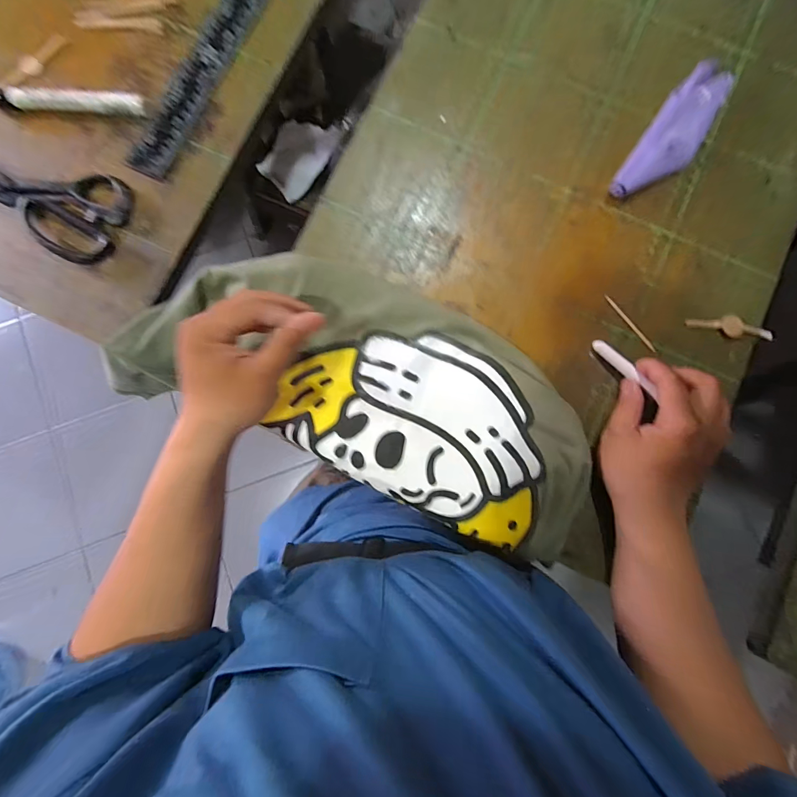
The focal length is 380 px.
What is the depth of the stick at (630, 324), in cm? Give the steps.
Edge pixels: (605, 295), (656, 353)
True size ≈ 6.8 cm
Size in the image = sqrt((656 - 605)^2 + (353 - 295)^2) = 77 px
Distance from the camera = focal length * true size / size in the image = 380 * 6.8 / 77 = 33.6 cm
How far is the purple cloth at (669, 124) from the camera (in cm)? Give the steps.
Edge pixels: (715, 60), (620, 199)
True size ≈ 15.2 cm
Size in the image = sqrt((715 - 620)^2 + (199 - 60)^2) = 168 px
Distance from the camera = focal length * true size / size in the image = 380 * 15.2 / 168 = 34.4 cm
